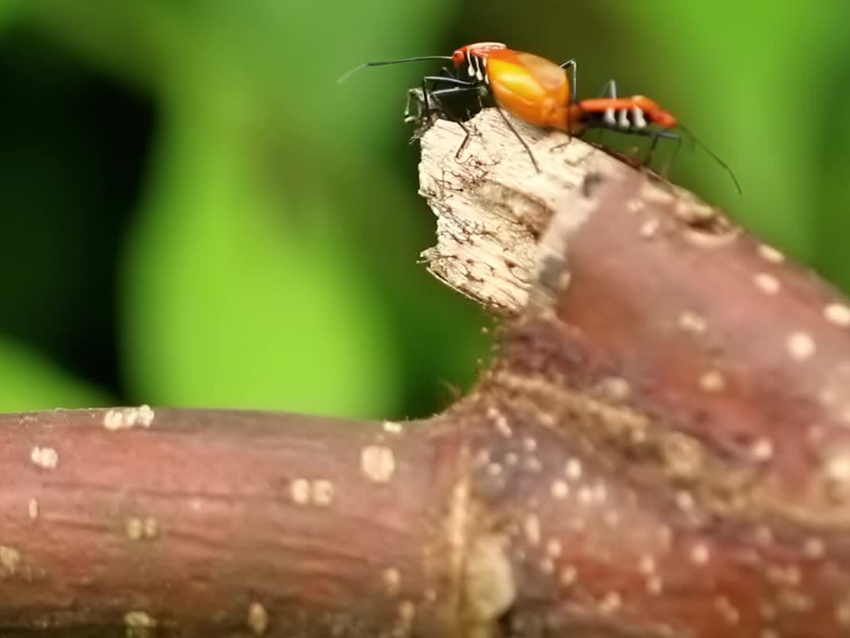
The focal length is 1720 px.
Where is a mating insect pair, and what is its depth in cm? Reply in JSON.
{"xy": [538, 97], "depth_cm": 16.7}
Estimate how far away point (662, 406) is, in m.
0.14
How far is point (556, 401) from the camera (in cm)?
14.2
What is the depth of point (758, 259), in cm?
13.7
